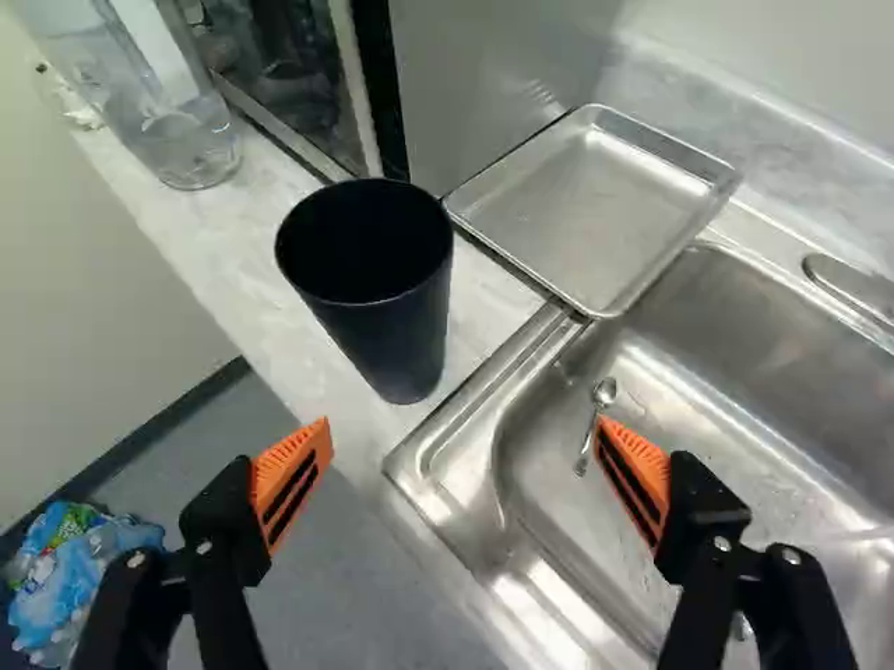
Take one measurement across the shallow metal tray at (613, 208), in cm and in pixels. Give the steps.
Real size ≈ 23.5 cm
Edges: (522, 143), (677, 254)
Size in the image = √((677 - 522)² + (254 - 143)²) = 191 px
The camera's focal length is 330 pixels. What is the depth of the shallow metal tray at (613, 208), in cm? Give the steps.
Distance = focal length · real size / size in the image = 330 · 23.5 / 191 = 40.6 cm
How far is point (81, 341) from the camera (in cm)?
73.4
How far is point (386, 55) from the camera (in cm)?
23.0
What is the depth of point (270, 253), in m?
0.389
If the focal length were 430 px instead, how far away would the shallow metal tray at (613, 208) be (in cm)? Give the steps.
Distance = focal length · real size / size in the image = 430 · 23.5 / 191 = 52.9 cm
